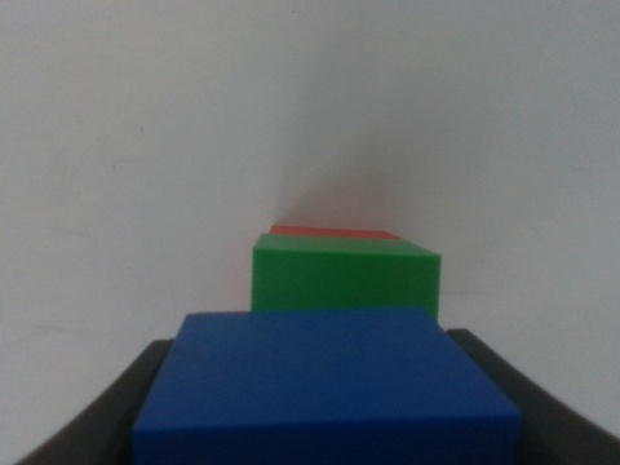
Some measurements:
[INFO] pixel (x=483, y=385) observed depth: 9.5cm
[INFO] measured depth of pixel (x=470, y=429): 9.3cm
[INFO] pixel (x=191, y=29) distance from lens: 25.1cm
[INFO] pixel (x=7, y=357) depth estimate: 25.4cm
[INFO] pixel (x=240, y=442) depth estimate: 9.5cm
